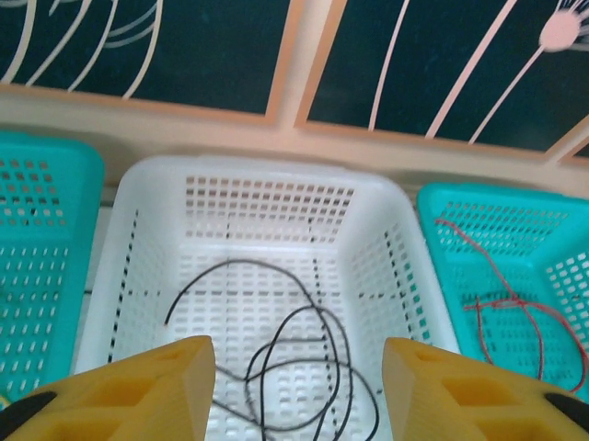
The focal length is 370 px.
Which way should the teal basket at (x=50, y=176) be pushed to move it toward the middle of the photo, left or right?
Right.

If a marble started at the teal basket at (x=50, y=176) and rolled straight toward the left edge of the photo, would it cross the photo's centre line?
No.

